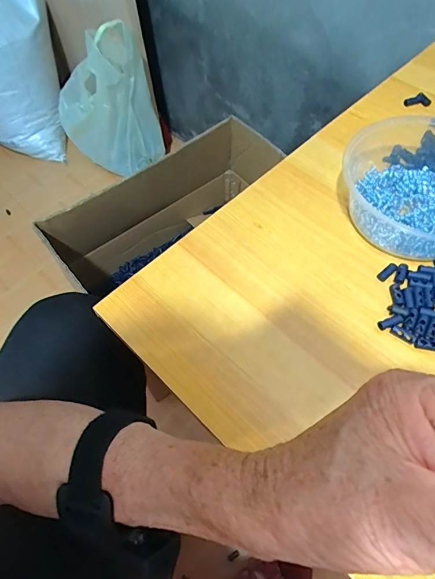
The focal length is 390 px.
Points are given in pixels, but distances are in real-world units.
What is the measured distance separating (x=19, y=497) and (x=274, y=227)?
28.8cm

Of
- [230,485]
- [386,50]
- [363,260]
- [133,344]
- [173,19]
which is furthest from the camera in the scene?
[173,19]

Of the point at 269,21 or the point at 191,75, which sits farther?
the point at 191,75

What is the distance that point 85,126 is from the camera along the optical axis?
3.294 ft

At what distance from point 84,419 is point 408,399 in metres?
0.178

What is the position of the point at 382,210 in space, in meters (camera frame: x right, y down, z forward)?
(0.150, -0.073, 0.352)

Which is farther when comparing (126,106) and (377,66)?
(126,106)

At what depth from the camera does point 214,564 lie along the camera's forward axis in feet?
2.096

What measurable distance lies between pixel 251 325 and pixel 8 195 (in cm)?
105.0

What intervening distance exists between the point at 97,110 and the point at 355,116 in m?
0.717

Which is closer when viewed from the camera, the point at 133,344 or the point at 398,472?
the point at 398,472

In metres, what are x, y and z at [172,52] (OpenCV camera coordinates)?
(-0.114, -0.605, 0.985)

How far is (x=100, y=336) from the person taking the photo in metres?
0.346

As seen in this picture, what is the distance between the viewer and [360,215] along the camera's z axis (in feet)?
1.157

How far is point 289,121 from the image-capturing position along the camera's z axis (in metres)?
0.803

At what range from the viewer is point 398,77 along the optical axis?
478 millimetres

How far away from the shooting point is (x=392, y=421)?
14.4 centimetres

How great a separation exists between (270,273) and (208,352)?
3.66 inches

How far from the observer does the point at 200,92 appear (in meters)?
0.980

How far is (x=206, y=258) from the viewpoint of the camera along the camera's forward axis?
1.134ft

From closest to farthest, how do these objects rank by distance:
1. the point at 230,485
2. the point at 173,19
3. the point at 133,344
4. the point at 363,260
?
1. the point at 230,485
2. the point at 133,344
3. the point at 363,260
4. the point at 173,19

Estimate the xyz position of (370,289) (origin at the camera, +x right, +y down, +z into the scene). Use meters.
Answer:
(0.130, 0.000, 0.327)

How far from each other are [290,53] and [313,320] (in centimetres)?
62.2
